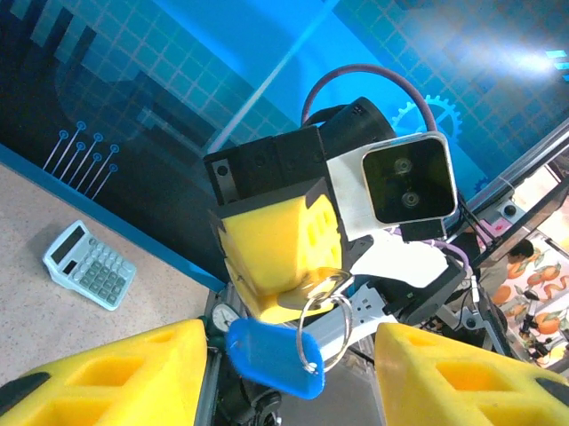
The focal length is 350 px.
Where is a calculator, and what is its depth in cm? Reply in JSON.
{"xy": [82, 264], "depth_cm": 58.0}
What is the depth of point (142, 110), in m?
0.667
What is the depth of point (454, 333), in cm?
85.0
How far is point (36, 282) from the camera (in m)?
0.528
